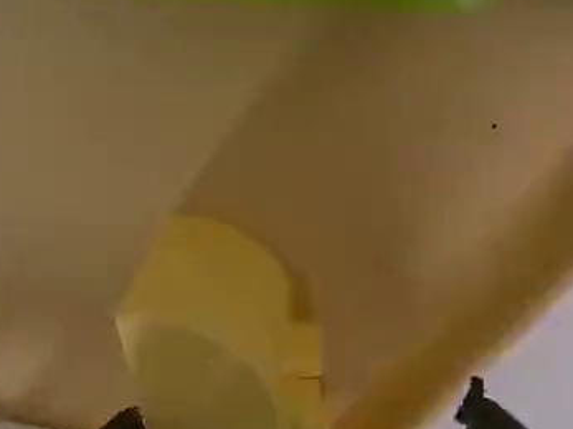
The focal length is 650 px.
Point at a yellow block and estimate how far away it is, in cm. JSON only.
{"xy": [202, 380], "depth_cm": 8.4}
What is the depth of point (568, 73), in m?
0.10
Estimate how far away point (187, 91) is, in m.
0.10
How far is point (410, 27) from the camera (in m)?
0.10
